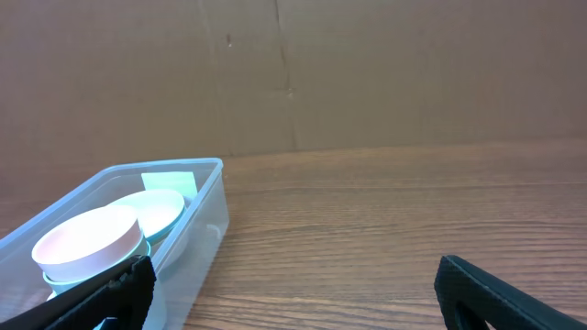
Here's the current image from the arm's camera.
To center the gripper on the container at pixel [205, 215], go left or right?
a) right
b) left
b)
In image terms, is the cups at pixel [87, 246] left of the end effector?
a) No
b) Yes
b)
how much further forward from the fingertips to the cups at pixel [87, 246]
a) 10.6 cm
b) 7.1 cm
a)
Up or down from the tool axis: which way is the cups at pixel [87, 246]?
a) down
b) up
a)
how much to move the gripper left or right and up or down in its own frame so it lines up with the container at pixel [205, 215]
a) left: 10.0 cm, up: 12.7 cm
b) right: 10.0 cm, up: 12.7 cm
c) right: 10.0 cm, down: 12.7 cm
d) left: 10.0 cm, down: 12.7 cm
d)
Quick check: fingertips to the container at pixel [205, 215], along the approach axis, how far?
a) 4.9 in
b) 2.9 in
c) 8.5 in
c)
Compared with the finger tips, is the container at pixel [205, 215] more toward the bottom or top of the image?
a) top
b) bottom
a)
